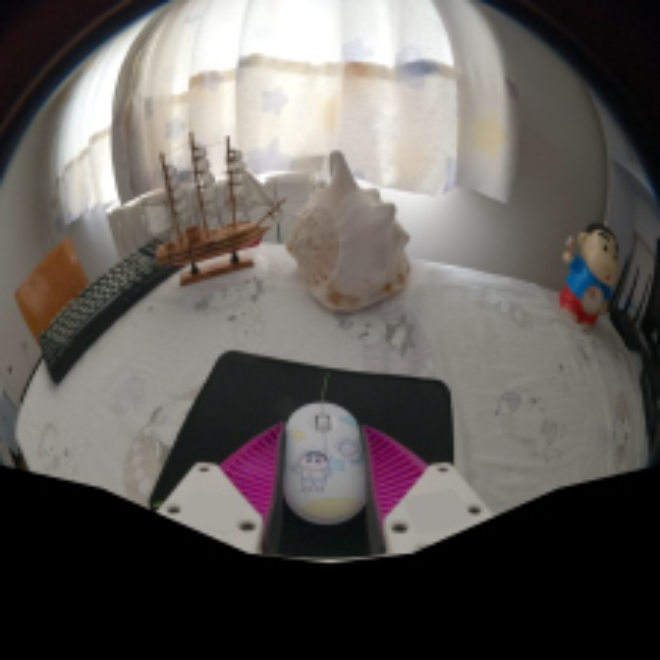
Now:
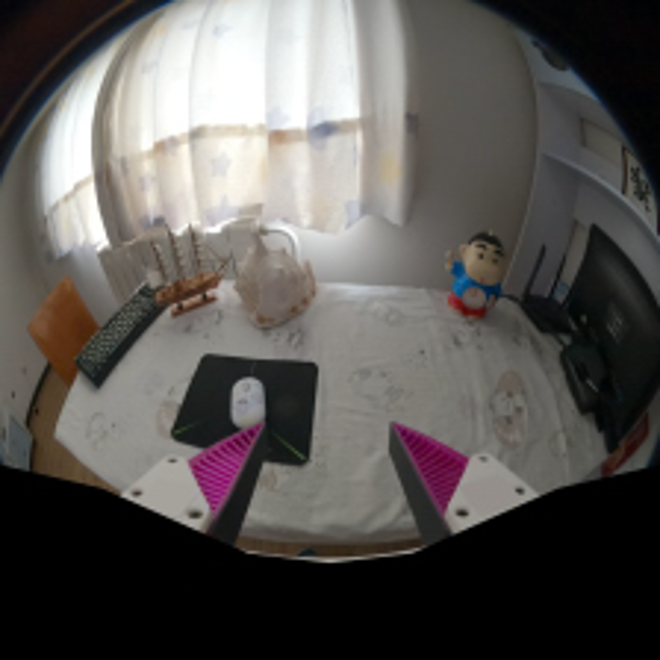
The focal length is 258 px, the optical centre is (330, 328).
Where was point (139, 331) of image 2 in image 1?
[127, 303]
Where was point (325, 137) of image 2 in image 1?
[423, 75]
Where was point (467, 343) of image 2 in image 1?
[591, 357]
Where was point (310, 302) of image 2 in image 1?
[406, 280]
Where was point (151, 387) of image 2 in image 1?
[125, 401]
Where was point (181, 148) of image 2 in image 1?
[223, 86]
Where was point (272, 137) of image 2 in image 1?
[350, 69]
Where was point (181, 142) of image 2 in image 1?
[224, 80]
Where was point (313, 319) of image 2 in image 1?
[418, 306]
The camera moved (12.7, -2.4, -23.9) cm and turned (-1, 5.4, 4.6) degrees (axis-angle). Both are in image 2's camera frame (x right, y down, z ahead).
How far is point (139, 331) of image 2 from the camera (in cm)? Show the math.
Same point in image 1: (127, 303)
Lens distortion: too large to triangulate
Estimated depth ≈ 52.0 cm
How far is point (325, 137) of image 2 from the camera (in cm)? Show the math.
Same point in image 1: (423, 75)
Lens distortion: too large to triangulate
Estimated depth ≈ 51.4 cm
